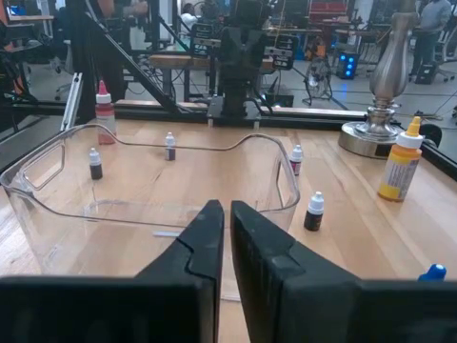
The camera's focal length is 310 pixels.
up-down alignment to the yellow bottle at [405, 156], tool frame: down: 6.9 cm
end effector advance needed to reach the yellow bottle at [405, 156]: 29.4 cm
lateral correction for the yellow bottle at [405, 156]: right
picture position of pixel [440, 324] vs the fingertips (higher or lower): lower
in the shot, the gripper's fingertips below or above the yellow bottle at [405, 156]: below
